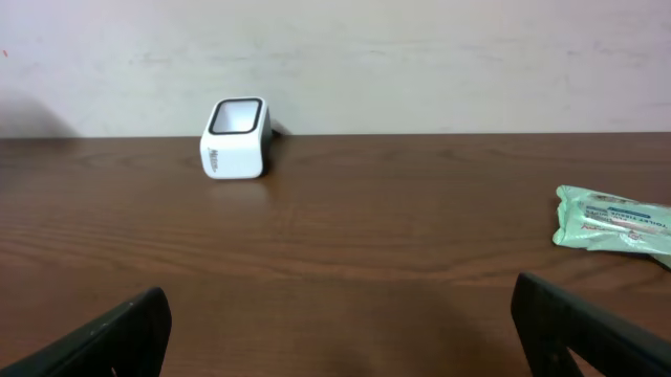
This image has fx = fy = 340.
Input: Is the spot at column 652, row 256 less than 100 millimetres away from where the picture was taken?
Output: no
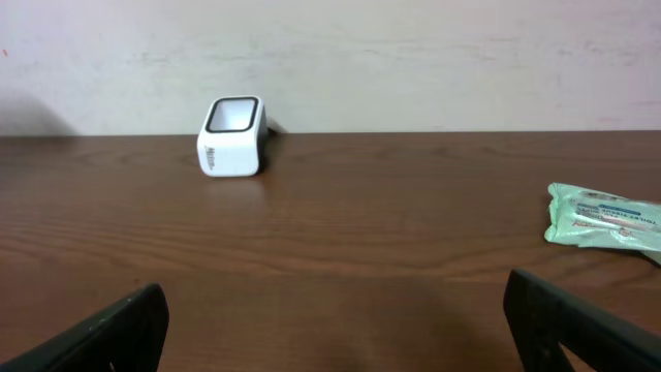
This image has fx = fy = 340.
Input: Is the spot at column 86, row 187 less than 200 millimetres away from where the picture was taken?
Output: no
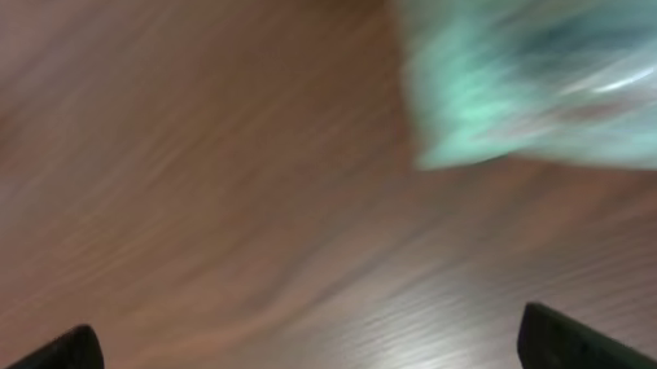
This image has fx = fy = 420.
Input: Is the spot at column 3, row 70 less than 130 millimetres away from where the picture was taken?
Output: no
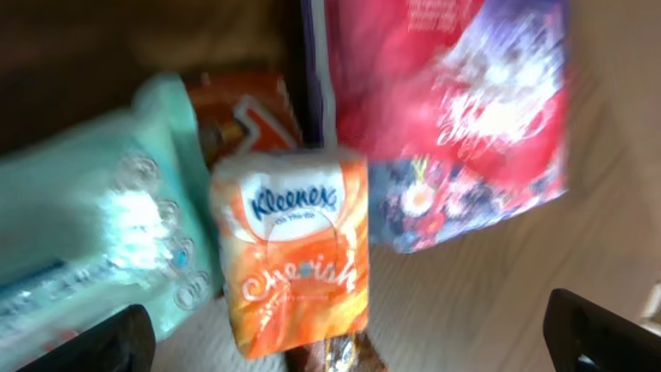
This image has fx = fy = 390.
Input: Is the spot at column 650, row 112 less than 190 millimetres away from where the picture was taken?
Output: no
